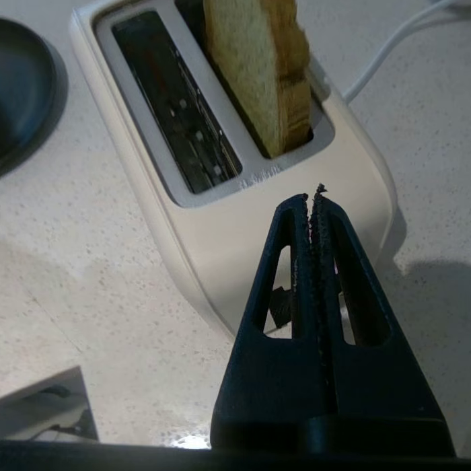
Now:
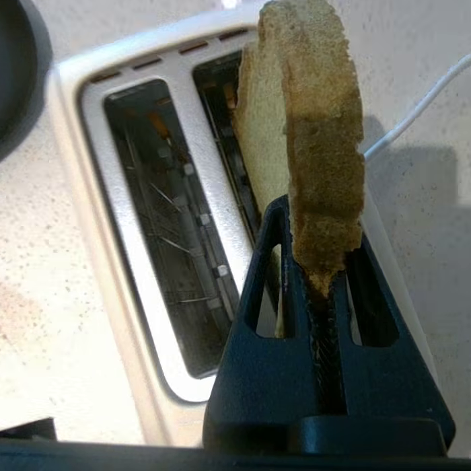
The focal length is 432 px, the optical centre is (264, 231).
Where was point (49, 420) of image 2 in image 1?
[77, 369]
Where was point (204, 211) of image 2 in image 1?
[192, 88]
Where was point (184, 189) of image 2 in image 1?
[176, 77]
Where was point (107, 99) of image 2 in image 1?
[115, 28]
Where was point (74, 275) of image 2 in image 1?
[94, 240]
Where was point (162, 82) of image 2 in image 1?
[154, 13]
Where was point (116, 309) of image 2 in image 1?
[130, 156]
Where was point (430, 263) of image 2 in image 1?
[403, 189]
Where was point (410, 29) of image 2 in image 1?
[351, 18]
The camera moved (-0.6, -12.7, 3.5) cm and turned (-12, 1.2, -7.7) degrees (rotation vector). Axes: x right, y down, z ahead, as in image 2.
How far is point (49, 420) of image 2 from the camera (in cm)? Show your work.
Same point in image 1: (77, 369)
Lens distortion: small
Corrected for the turn = (77, 369) rotated by (12, -1.2, 7.7) degrees = (63, 250)
Disparity in y = 250 − 420 = -170 px
Pixels from centre = 250 − 231 = 19 px
Depth = (focal length × move down − pixels from centre × move ahead) ÷ disparity = (432 × (-12.7) − 19 × 3.5) ÷ (-170) = (-5486.4 − 66.5) ÷ (-170) = -5552.9 ÷ (-170) = 32.7 cm
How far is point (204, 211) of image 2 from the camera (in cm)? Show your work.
Same point in image 1: (192, 88)
Lens distortion: small
Corrected for the turn = (192, 88) rotated by (12, -1.2, 7.7) degrees = (203, -32)
Disparity in y = -32 − 211 = -243 px
Pixels from centre = -32 − 231 = -263 px
Depth = (focal length × move down − pixels from centre × move ahead) ÷ disparity = (432 × (-12.7) − (-263) × 3.5) ÷ (-243) = (-5486.4 − (-920.5)) ÷ (-243) = -4565.9 ÷ (-243) = 18.8 cm
